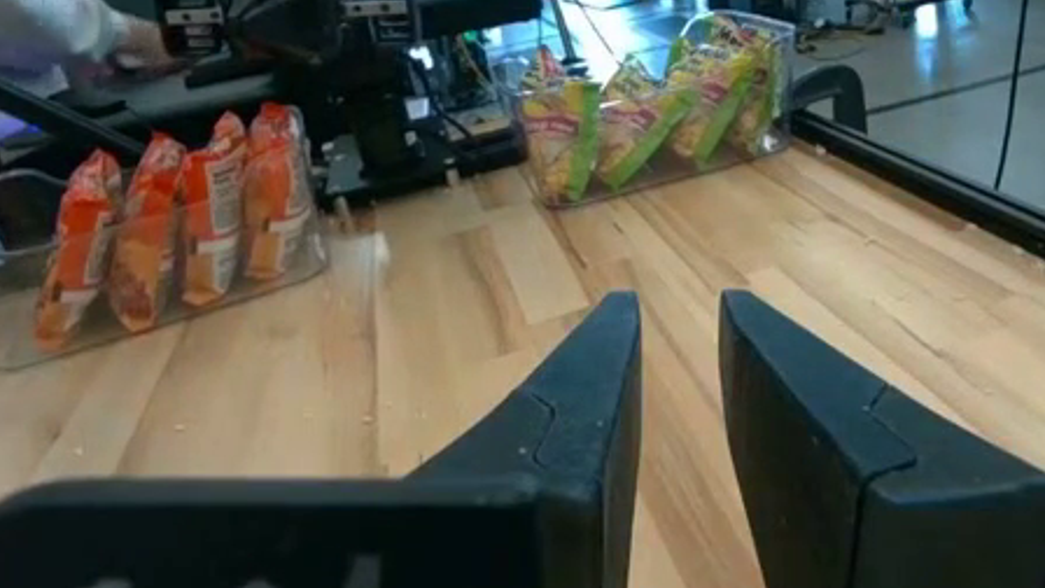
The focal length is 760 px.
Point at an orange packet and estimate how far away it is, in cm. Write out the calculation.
Pixel: (141, 276)
Endpoints: (130, 329), (167, 137)
Span in the image = sqrt((167 - 130)^2 + (329 - 137)^2) = 196 px
True span: about 15.2 cm
Distance from the camera = focal length * true span / span in the image = 760 * 15.2 / 196 = 58.9 cm
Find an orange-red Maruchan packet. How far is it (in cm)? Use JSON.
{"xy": [94, 187], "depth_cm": 54.9}
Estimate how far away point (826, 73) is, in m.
0.735
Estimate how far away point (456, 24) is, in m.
1.074
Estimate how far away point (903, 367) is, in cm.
37.8
